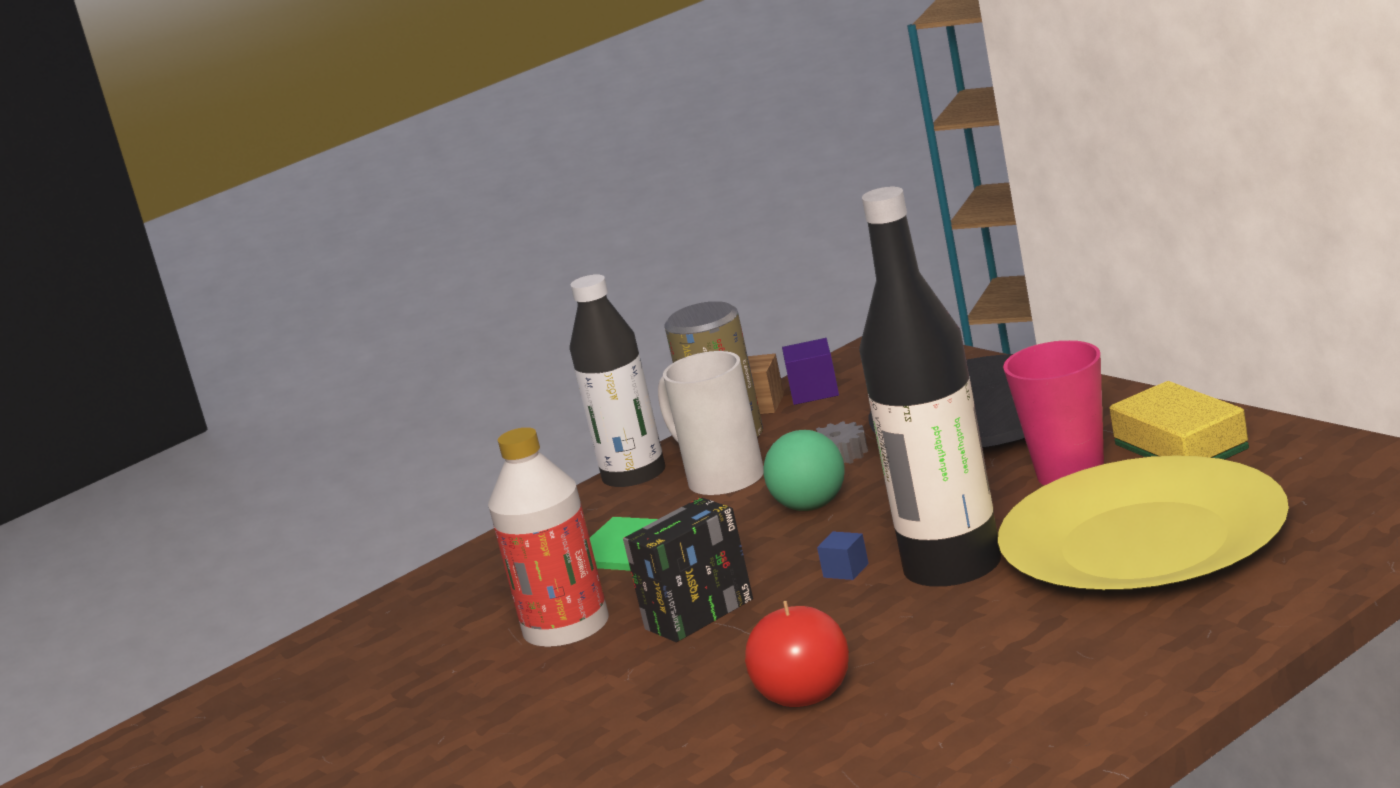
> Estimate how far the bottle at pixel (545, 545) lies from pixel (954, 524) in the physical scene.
0.31 m
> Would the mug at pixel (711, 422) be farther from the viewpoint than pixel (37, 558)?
no
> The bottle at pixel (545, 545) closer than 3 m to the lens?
yes
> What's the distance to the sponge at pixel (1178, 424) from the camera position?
1.89 m
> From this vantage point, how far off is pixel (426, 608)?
1.96 m
